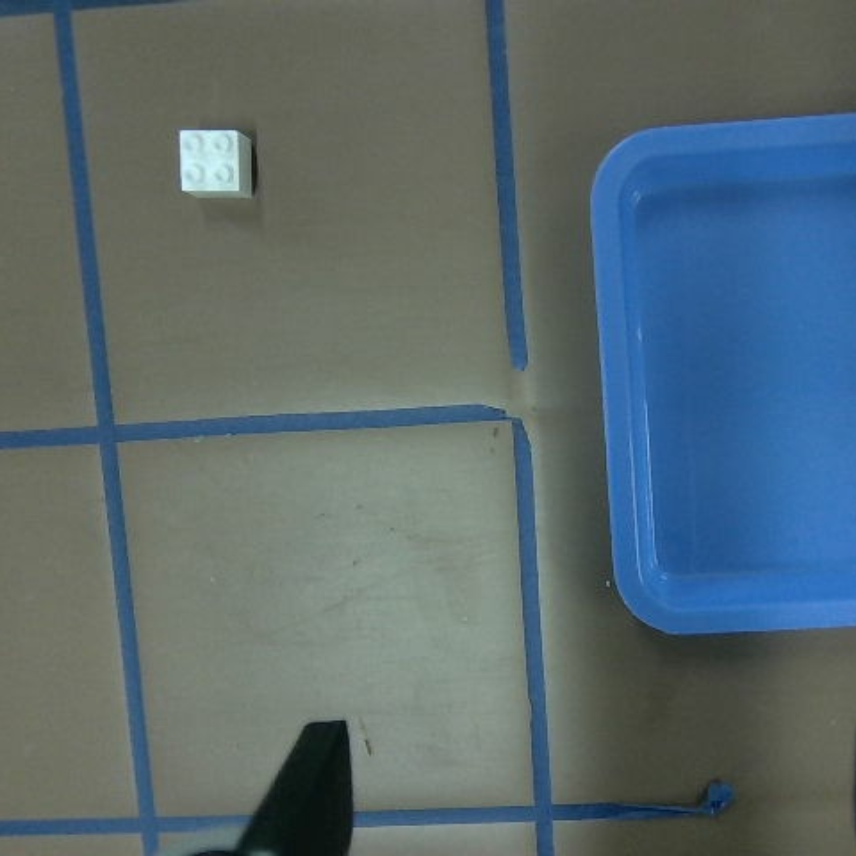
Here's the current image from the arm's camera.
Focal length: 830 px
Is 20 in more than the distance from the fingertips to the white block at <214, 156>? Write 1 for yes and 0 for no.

1

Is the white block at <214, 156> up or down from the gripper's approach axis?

up

